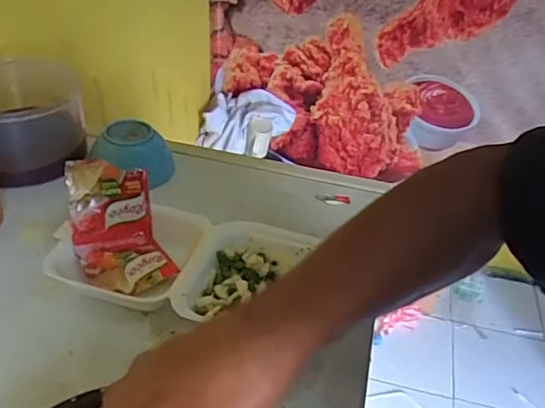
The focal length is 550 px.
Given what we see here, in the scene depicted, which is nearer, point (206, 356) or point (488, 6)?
point (206, 356)

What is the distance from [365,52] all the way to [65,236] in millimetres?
1222

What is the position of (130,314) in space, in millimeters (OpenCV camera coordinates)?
(-125, 97, 481)

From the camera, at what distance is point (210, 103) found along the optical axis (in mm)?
1601

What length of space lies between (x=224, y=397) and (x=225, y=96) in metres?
1.452

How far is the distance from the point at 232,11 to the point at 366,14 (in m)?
0.369

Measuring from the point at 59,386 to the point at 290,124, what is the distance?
1.304 metres

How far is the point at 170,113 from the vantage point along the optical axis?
4.906 feet

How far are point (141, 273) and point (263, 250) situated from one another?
116mm

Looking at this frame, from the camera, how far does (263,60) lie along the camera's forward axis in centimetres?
162.5

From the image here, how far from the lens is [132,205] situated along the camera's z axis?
21.20 inches

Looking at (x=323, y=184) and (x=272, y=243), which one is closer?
(x=272, y=243)

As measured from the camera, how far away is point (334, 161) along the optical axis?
1781mm

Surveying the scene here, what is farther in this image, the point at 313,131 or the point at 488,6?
the point at 313,131

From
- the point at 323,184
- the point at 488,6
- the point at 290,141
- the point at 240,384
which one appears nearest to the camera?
the point at 240,384

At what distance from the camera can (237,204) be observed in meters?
0.635

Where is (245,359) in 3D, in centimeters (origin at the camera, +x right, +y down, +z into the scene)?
(-1.2, 7.2, 25.3)

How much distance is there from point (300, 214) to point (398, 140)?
1112mm

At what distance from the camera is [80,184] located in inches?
20.42

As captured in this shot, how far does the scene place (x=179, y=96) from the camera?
4.816ft

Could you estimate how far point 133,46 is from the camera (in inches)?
51.59

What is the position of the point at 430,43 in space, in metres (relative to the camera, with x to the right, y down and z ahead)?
(0.432, -0.439, 1.496)

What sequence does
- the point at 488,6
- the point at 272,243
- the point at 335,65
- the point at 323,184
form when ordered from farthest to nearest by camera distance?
the point at 335,65 → the point at 488,6 → the point at 323,184 → the point at 272,243
